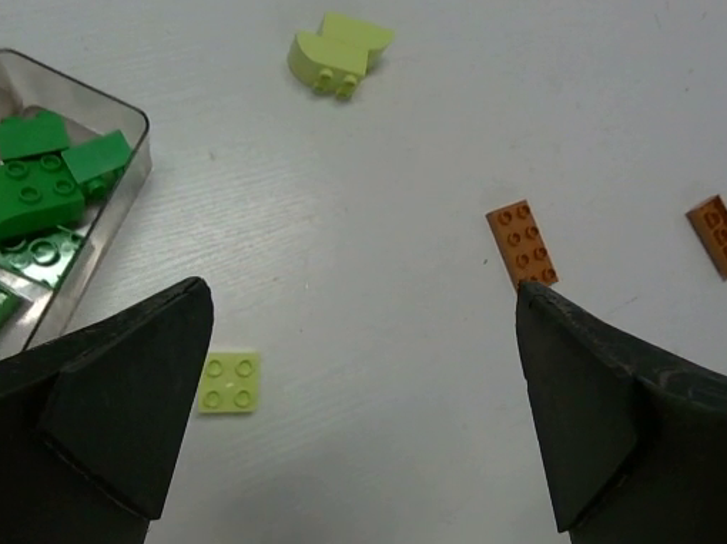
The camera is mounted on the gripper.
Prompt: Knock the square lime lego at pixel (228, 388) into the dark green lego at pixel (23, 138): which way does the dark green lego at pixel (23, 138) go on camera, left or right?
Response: left

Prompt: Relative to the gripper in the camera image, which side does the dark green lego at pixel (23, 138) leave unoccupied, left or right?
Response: right

